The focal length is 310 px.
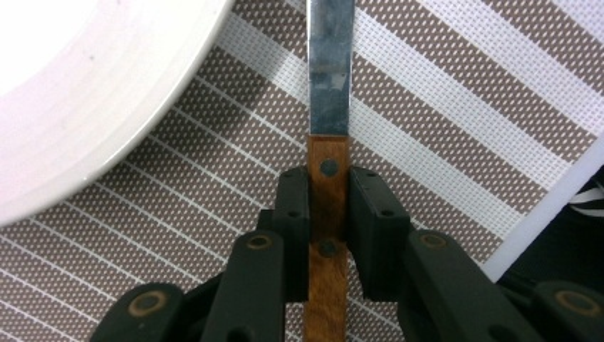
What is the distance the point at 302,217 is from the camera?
0.070m

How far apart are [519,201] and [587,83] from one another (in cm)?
4.7

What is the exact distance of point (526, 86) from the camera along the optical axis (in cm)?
10.9

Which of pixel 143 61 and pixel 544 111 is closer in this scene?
pixel 143 61

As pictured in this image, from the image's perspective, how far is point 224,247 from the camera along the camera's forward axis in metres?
0.123

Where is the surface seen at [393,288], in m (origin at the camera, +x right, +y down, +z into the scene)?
(0.023, 0.029, 0.074)

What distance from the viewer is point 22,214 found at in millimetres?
82

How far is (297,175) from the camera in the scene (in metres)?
0.091

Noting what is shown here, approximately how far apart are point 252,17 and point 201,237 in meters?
0.083

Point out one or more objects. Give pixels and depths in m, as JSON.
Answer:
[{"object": "plate", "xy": [79, 91], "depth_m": 0.096}, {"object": "striped mat", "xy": [456, 113], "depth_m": 0.111}, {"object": "knife", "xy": [329, 107], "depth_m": 0.101}]

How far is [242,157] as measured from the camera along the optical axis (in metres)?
0.115

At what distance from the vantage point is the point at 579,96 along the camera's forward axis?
0.110m

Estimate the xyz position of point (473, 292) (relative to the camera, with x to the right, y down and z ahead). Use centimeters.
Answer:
(3.0, 2.1, 5.3)

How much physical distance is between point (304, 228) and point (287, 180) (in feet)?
0.071

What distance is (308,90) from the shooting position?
109 millimetres

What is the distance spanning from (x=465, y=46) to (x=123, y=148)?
11.3 cm

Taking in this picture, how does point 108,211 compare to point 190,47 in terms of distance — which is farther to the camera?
point 108,211

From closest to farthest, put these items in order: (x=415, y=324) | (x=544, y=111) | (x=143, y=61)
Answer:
(x=415, y=324)
(x=143, y=61)
(x=544, y=111)
